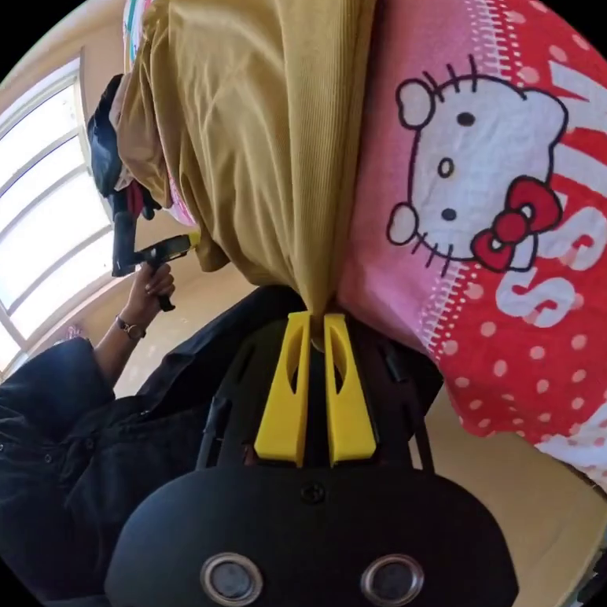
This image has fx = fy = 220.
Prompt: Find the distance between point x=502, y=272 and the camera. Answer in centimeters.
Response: Its depth is about 6.1 centimeters.

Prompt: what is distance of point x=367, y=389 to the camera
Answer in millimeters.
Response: Its depth is about 74 millimeters.

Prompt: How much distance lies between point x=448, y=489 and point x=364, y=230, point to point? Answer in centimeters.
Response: approx 10.6 centimeters

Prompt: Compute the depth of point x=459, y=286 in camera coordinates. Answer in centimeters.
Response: It's about 7.6 centimeters away.

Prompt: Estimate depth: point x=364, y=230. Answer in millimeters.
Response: The camera is 103 millimeters from point x=364, y=230.

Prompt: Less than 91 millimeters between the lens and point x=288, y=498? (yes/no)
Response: Yes

